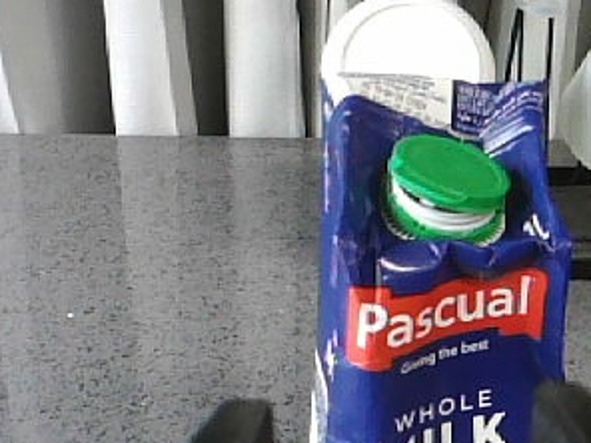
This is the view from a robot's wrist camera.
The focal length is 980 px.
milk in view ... yes
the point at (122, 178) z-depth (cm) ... 67.3
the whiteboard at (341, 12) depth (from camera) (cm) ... no whiteboard in this image
